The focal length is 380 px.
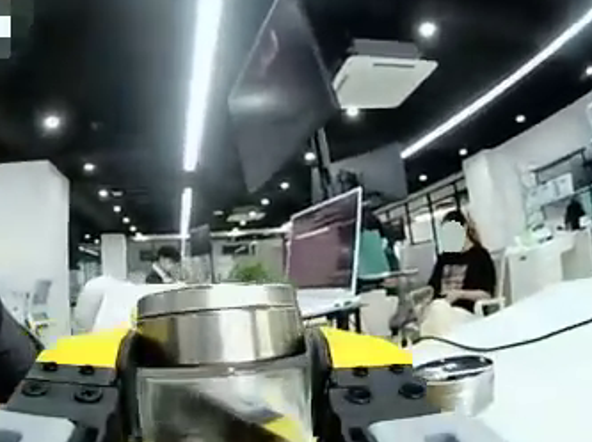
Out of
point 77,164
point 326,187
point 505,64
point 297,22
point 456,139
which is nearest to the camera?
point 297,22

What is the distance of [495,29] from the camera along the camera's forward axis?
10.300ft

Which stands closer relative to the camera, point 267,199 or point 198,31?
point 198,31

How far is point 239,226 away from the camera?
5.91 meters

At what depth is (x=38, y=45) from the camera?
236.8 cm

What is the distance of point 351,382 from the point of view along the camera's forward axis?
0.268ft

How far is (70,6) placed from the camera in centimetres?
208.6

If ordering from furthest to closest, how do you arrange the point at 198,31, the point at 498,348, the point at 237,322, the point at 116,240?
1. the point at 116,240
2. the point at 198,31
3. the point at 498,348
4. the point at 237,322

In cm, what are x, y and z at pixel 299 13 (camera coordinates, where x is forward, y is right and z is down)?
(72.4, 2.2, -44.4)

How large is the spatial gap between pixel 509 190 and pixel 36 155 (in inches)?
271.04

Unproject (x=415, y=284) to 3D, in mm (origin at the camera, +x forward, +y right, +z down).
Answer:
(2475, 824, 451)

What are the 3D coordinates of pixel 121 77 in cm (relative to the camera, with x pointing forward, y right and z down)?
(309.8, -163.5, -135.6)

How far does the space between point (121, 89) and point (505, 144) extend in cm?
538.1

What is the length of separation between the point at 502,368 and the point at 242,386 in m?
0.53

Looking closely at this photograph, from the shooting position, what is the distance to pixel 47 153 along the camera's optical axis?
421.3cm

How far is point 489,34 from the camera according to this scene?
10.579 feet

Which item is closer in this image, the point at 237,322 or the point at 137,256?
the point at 237,322

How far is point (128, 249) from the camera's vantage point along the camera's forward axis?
5798 mm

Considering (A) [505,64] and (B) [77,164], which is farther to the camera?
(B) [77,164]

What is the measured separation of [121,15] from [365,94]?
7.645 ft

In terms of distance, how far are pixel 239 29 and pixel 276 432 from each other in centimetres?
322.4

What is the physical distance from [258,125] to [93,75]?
2796 millimetres

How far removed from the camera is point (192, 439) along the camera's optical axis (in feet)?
0.28
